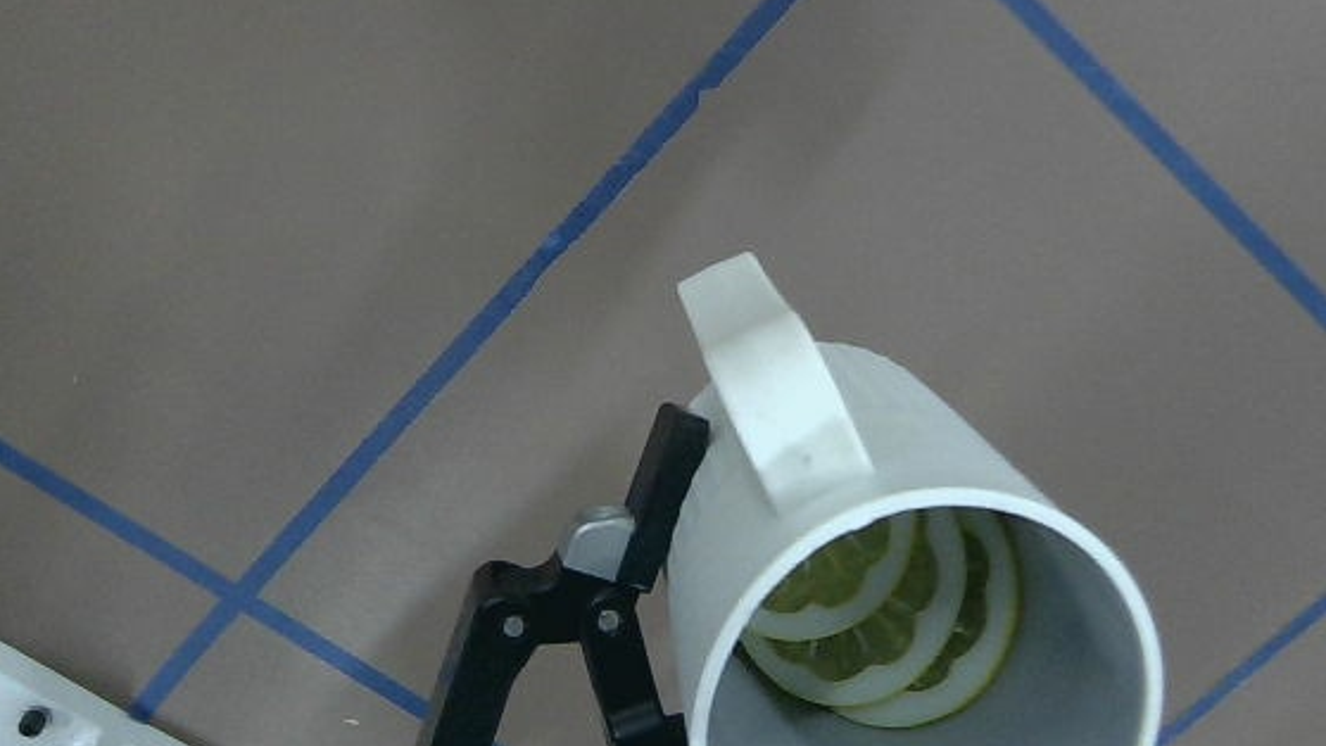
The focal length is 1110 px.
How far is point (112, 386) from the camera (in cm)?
44.9
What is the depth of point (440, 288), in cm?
44.9
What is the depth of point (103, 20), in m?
0.404
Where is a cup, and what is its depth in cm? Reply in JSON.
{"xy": [832, 443], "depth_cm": 22.1}
